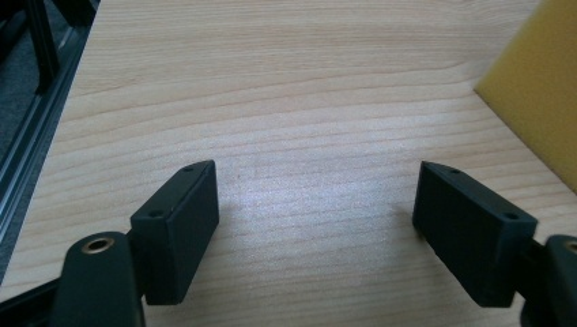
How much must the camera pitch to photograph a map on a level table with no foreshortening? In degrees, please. 29
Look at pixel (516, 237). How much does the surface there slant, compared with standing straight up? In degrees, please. 42
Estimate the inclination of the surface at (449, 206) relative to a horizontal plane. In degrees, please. 84
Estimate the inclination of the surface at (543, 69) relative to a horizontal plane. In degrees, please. 90
